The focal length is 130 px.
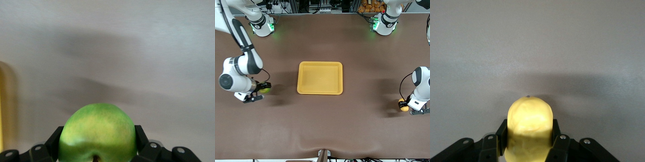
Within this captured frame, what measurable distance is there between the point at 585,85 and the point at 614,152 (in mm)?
92

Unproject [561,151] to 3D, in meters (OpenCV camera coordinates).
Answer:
(0.016, 0.048, 0.090)

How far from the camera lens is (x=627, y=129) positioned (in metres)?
0.163

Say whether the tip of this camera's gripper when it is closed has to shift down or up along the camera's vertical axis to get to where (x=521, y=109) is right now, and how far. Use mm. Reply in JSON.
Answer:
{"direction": "up", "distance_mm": 36}

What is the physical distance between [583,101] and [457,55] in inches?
6.92

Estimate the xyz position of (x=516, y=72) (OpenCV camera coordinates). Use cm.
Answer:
(-2.9, -1.3, 16.9)

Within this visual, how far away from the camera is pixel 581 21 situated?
0.163 metres

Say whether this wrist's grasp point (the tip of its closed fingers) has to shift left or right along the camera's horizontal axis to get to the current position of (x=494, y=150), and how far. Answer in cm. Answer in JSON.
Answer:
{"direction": "left", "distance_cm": 2.1}

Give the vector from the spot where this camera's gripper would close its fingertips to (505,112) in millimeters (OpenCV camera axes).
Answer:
(-33, -23, 5)

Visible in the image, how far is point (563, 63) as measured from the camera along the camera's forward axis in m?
0.165

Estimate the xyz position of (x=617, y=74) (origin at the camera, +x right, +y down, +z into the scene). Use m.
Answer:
(0.100, -0.010, 0.164)

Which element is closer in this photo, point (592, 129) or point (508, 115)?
point (508, 115)

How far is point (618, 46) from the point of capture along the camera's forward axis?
16.4cm

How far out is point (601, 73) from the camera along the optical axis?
0.165m

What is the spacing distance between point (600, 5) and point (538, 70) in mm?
114

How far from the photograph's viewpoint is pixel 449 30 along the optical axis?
17.1 cm

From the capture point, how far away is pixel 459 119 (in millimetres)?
173

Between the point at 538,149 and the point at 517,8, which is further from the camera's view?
the point at 517,8

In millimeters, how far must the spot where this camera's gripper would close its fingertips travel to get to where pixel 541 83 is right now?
63

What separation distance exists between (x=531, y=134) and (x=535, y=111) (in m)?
0.022

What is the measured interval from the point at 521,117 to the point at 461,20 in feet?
0.490

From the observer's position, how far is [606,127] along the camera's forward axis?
16.5 cm

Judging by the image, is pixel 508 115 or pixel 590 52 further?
pixel 590 52

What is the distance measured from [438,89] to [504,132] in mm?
116

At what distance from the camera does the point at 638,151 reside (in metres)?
0.162
